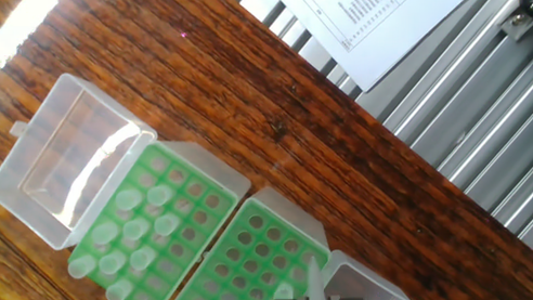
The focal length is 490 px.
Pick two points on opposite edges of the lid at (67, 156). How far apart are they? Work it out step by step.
True span ≈ 12.7 cm
Edges: (20, 219), (111, 98)
Span in pixels = √((111 − 20)² + (219 − 98)²) = 151 px
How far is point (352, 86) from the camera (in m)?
0.529
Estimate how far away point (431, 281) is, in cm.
54.9
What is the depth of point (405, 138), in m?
0.537
